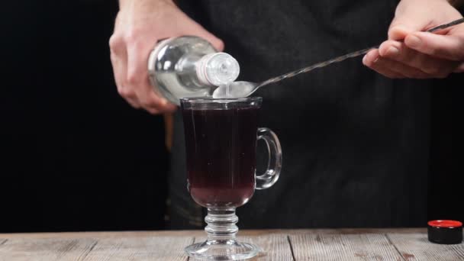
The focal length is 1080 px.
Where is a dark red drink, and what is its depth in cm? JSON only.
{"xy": [220, 154], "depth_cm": 98.0}
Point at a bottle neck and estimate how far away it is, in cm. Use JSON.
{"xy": [217, 69], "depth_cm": 102.3}
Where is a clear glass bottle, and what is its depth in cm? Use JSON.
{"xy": [189, 68], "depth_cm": 112.2}
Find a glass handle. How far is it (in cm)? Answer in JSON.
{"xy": [272, 159], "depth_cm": 102.6}
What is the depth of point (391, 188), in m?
1.306
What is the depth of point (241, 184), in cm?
98.9
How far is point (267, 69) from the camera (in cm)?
128.9
